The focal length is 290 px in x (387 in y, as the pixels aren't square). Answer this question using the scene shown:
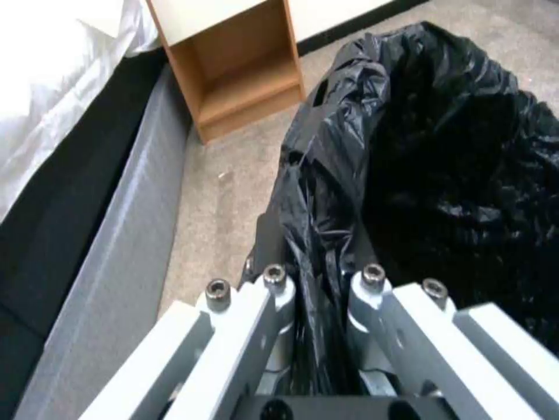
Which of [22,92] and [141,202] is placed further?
[141,202]

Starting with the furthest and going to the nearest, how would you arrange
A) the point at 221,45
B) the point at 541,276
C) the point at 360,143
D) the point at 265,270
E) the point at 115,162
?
the point at 221,45 > the point at 115,162 > the point at 541,276 > the point at 360,143 > the point at 265,270

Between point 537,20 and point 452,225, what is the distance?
1071 mm

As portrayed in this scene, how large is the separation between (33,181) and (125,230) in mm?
171

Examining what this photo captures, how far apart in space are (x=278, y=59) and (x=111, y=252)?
835mm

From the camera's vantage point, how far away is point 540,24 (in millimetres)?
878

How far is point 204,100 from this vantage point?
43.81 inches

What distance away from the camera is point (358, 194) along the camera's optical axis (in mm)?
121

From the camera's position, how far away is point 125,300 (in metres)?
0.56

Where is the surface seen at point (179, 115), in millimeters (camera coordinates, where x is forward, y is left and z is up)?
(1041, 365, 255)

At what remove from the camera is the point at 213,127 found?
1.04 m

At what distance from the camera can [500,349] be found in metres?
0.07

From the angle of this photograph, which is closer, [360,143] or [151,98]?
[360,143]

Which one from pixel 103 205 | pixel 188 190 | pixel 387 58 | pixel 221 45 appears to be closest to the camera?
pixel 387 58

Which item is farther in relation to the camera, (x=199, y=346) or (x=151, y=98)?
(x=151, y=98)

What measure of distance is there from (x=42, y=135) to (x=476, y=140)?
573 mm

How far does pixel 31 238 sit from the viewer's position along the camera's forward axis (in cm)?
43.7

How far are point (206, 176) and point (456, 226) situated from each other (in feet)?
2.66

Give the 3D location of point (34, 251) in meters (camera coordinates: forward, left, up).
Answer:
(0.436, 0.380, -0.050)

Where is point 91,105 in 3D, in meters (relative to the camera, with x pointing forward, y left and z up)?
(0.630, 0.419, 0.171)

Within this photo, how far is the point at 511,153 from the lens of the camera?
0.603 ft

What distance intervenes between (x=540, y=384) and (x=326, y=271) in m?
0.06

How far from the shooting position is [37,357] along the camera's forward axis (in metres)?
0.41
